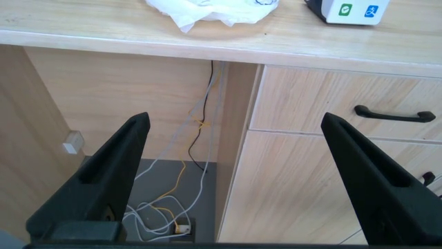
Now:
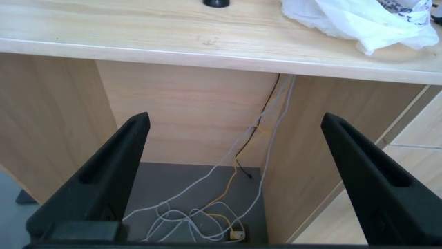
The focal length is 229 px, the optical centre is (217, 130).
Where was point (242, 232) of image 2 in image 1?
[188, 226]
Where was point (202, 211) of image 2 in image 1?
[151, 205]
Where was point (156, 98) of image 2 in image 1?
[96, 90]
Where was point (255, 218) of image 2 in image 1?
[203, 213]
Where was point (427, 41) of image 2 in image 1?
[244, 18]
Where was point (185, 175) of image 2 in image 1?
[138, 169]
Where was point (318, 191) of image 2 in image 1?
[226, 182]
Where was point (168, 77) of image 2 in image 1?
[102, 68]
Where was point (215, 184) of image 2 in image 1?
[168, 178]
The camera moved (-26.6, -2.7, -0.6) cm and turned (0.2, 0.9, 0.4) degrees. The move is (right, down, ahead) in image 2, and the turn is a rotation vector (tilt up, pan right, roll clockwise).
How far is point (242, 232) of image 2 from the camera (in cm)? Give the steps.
In image 1: (188, 226)
Lens distortion: small
Corrected for the turn = (188, 226) rotated by (-0.2, -0.9, -0.4) degrees = (185, 227)
Shift in x = 185 - 242 = -57 px
Pixels from centre = 185 - 217 = -32 px
Depth = (focal length × move right - pixels from centre × move ahead) / shift = (229 × (-26.6) - (-32) × (-0.6)) / (-57) = (-6091.4 - 19.2) / (-57) = -6110.6 / (-57) = 107.2 cm
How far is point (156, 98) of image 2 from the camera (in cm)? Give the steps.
In image 1: (96, 90)
Lens distortion: small
Corrected for the turn = (96, 90) rotated by (-0.2, -0.9, -0.4) degrees = (91, 91)
Shift in x = 91 - 156 = -65 px
Pixels from centre = 91 - 217 = -126 px
Depth = (focal length × move right - pixels from centre × move ahead) / shift = (229 × (-26.6) - (-126) × (-0.6)) / (-65) = (-6091.4 - 75.6) / (-65) = -6167 / (-65) = 94.9 cm
